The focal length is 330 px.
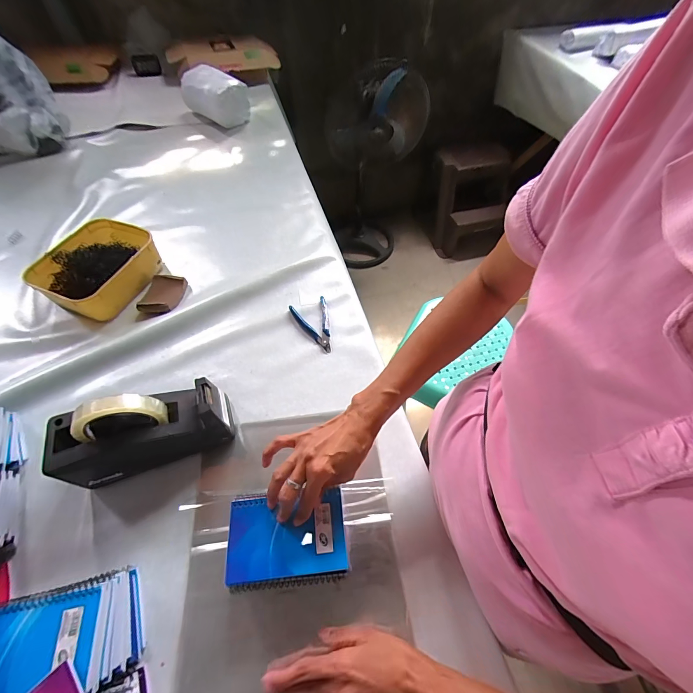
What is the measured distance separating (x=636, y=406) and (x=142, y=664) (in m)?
0.521

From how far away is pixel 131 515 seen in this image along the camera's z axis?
17.37 inches

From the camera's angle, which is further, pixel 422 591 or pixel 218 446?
pixel 218 446

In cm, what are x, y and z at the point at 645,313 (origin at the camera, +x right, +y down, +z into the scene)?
(14.3, -1.6, 15.8)

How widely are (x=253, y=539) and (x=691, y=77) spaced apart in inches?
19.17

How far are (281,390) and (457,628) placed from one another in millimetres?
370

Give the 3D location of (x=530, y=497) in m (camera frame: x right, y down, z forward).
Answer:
(0.129, 0.106, 0.231)

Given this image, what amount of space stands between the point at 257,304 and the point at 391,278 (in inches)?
52.86

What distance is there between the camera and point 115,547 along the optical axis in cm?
41.6

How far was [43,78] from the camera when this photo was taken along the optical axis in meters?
1.024

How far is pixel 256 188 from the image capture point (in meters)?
0.849

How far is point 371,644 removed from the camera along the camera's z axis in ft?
1.074

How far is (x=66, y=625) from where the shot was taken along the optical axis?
1.059 feet

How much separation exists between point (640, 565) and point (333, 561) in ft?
0.931

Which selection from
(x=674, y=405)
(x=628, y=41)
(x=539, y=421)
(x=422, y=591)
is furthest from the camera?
(x=628, y=41)

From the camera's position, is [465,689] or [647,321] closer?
[647,321]

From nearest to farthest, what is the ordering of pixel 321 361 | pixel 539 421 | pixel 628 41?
pixel 539 421
pixel 321 361
pixel 628 41

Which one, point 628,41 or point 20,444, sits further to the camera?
point 628,41

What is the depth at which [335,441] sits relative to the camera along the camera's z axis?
0.363 meters

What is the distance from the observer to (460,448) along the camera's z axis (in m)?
0.347

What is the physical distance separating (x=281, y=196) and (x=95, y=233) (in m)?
0.421

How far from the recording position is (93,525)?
436 mm

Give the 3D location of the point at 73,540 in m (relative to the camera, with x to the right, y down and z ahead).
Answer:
(-0.357, 0.255, 0.432)
